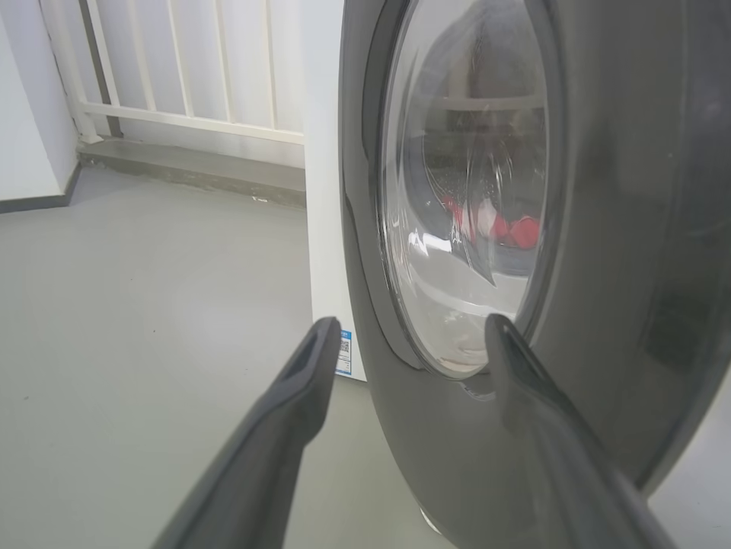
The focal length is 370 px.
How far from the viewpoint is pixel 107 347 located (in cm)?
80.8

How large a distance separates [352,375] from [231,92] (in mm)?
1106

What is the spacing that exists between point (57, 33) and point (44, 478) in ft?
5.23

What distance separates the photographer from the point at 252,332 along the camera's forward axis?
0.85m

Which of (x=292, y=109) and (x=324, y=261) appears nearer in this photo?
(x=324, y=261)

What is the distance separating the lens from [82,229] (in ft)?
4.15

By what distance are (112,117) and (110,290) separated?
999mm

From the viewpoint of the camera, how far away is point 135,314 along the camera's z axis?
90.3 centimetres

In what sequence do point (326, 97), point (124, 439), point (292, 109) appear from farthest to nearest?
point (292, 109) → point (124, 439) → point (326, 97)

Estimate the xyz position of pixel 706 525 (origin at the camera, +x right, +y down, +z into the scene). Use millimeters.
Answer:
(507, 379, 477)

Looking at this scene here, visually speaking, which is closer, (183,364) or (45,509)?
(45,509)

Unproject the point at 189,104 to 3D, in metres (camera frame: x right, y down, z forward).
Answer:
(-0.638, -0.616, 1.396)

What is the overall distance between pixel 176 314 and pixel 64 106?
119.6 cm

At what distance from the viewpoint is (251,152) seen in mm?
1456

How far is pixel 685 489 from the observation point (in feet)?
1.73

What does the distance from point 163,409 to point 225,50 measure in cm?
112.0

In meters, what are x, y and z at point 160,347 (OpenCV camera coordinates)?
(-0.420, 0.151, 0.812)

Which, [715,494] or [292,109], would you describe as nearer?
[715,494]

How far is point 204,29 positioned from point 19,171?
2.617 feet

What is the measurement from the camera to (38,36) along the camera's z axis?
133.4cm

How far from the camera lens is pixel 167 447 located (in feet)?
2.03

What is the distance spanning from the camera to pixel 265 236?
49.01 inches

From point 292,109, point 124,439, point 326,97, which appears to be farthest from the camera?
point 292,109
